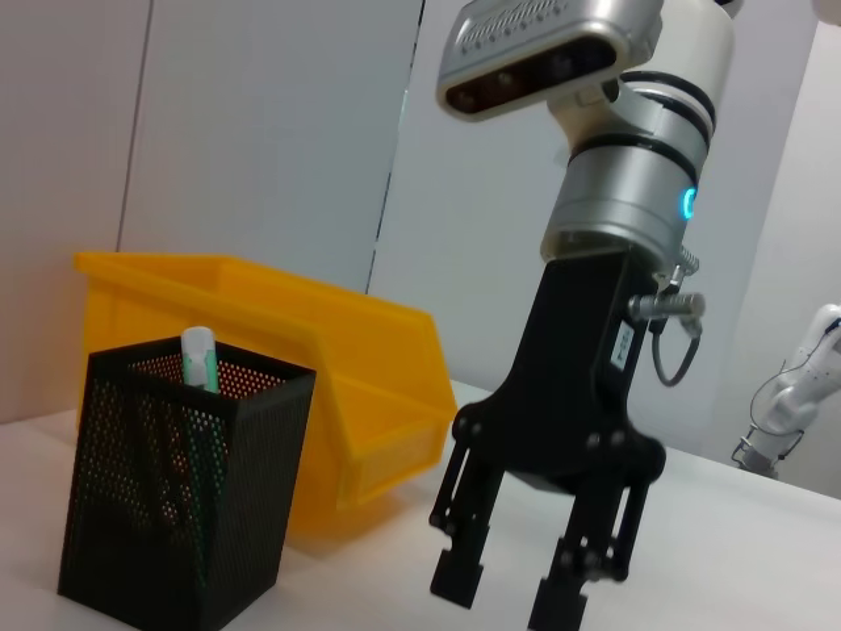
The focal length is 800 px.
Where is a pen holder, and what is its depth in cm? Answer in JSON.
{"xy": [178, 488], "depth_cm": 32.0}
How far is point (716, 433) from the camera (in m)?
2.326
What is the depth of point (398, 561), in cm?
44.2
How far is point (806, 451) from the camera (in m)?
2.272
